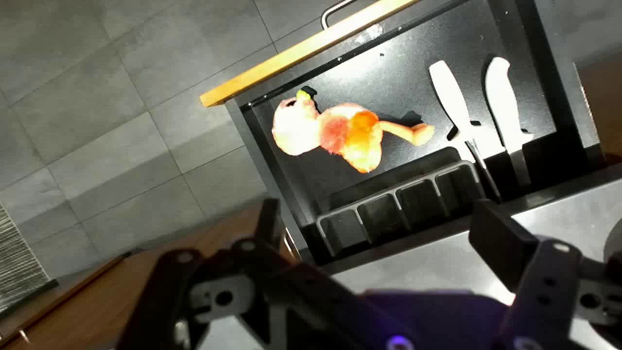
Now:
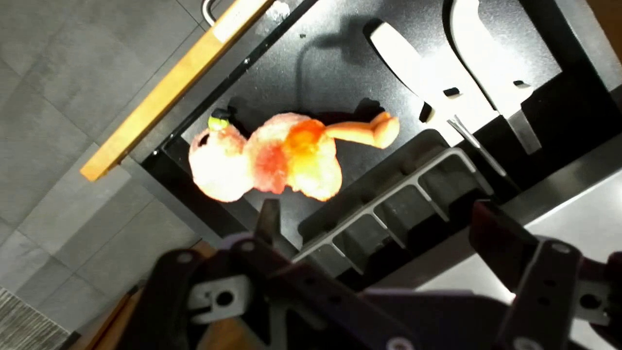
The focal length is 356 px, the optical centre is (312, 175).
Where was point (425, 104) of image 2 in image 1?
[454, 126]
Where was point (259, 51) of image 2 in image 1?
[348, 56]
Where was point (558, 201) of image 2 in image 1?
[532, 206]
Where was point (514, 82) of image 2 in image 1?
[521, 129]
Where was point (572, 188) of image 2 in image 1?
[543, 199]
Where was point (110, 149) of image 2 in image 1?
[226, 87]
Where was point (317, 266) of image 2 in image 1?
[332, 233]
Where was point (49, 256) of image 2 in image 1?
[64, 200]
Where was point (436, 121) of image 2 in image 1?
[458, 140]
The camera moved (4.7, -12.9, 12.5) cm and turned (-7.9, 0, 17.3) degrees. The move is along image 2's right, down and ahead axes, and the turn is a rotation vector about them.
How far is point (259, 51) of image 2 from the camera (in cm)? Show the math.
In image 1: (348, 56)
Lens distortion: small
Without the rotation = (348, 56) rotated by (7.9, 0, -17.3) degrees = (303, -7)
Parallax in y = -7 - 51 = -58 px
Pixels from centre = -7 - 175 = -182 px
Depth = (focal length · move down - pixels from centre · move ahead) / parallax = (356 · (-12.9) - (-182) · 12.5) / (-58) = (-4592.4 - (-2275)) / (-58) = -2317.4 / (-58) = 40.0 cm
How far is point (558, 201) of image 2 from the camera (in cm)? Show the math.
In image 1: (532, 206)
Lens distortion: small
Without the rotation = (532, 206) rotated by (7.9, 0, -17.3) degrees = (526, 90)
Parallax in y = 90 - 201 = -111 px
Pixels from centre = 90 - 175 = -85 px
Depth = (focal length · move down - pixels from centre · move ahead) / parallax = (356 · (-12.9) - (-85) · 12.5) / (-111) = (-4592.4 - (-1062.5)) / (-111) = -3529.9 / (-111) = 31.8 cm
